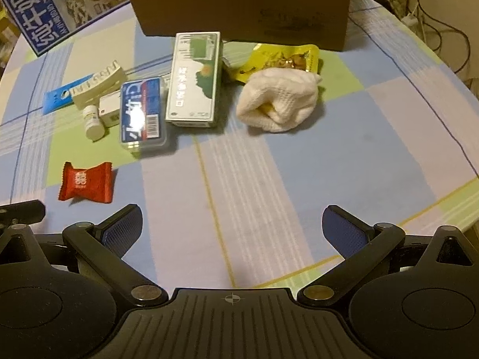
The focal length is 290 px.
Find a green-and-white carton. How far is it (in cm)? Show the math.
Location: (194, 80)
Opposite edges: (170, 77), (218, 80)
Apparent size = √((218 - 170)² + (80 - 77)²) = 48 px
True size ≈ 5.8 cm
Distance = focal length · true size / apparent size = 290 · 5.8 / 48 = 35.0 cm
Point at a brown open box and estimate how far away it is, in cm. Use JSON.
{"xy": [245, 3], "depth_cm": 38.1}
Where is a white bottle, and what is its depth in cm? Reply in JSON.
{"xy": [94, 123], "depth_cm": 35.8}
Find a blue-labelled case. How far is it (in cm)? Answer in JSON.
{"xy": [144, 113], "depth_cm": 32.8}
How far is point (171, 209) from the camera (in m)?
0.301
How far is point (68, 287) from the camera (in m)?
0.053
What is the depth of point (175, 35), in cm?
47.6
